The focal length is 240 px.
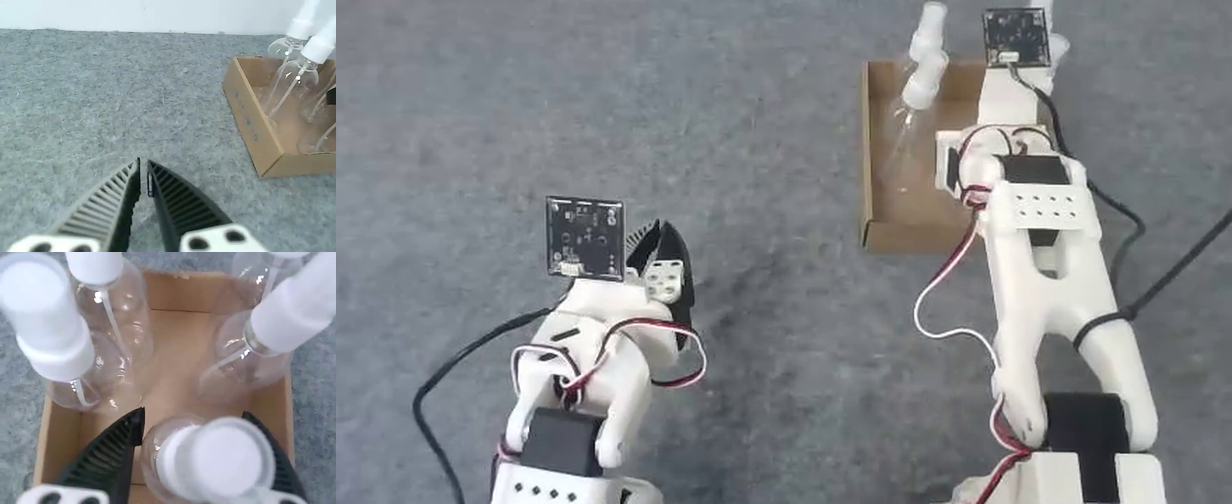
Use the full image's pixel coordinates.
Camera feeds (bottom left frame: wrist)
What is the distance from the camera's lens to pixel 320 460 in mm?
191

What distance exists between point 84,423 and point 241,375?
139 millimetres

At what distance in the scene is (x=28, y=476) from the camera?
0.201 m

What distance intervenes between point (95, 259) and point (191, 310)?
137 mm

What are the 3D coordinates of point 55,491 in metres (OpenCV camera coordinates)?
(-0.036, 0.035, 0.072)

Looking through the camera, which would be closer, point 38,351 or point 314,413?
point 38,351

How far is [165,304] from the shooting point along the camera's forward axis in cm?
22.0

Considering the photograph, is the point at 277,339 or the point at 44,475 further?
the point at 44,475

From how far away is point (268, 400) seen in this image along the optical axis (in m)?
0.176

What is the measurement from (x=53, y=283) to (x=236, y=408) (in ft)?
0.576

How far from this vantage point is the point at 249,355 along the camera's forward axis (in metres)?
0.115

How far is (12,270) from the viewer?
60mm

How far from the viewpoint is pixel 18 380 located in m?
0.220

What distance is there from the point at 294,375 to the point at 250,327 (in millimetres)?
133

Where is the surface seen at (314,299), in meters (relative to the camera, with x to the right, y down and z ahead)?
(0.046, -0.026, 0.077)

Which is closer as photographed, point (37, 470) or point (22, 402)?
point (37, 470)

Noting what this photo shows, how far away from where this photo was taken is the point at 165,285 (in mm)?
195
